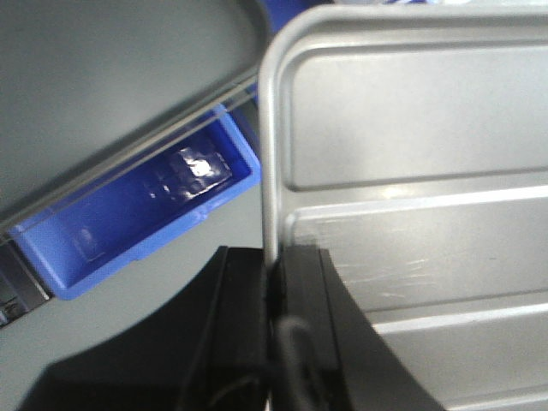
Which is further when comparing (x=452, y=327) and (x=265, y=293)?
(x=452, y=327)

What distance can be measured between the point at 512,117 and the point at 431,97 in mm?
29

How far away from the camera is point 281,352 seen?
7.5cm

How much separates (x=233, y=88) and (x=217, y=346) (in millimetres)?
218

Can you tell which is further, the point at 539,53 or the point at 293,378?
the point at 539,53

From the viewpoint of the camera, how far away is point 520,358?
162 mm

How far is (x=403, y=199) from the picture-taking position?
135 millimetres

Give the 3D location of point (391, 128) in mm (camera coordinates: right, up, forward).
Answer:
(38, 18, 127)

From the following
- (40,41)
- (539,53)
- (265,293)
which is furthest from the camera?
(40,41)

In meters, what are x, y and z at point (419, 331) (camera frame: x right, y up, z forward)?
(0.054, -0.051, 0.148)

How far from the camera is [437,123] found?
129mm

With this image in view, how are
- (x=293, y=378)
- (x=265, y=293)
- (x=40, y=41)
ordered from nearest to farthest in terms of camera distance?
(x=293, y=378) → (x=265, y=293) → (x=40, y=41)

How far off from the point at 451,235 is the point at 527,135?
0.129 feet

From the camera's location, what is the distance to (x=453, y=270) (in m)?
0.147

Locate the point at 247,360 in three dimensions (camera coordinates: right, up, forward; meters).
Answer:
(-0.003, -0.029, 0.072)

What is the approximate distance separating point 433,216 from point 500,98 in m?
0.041

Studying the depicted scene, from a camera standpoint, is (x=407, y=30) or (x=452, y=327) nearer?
(x=407, y=30)

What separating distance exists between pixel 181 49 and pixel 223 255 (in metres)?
0.204

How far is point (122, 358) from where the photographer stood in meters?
0.061

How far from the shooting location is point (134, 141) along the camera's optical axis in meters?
0.269

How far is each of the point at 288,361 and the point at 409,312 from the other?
0.090 meters

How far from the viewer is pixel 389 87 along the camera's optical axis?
4.87 inches

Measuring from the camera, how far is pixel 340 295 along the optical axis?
0.089 metres
